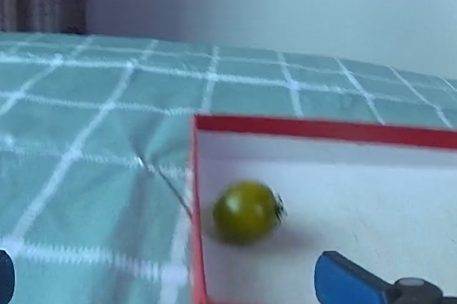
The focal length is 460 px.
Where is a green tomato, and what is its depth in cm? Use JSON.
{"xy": [244, 211], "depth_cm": 23.1}
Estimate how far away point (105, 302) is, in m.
0.200
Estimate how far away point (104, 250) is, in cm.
23.3
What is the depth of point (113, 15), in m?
1.306
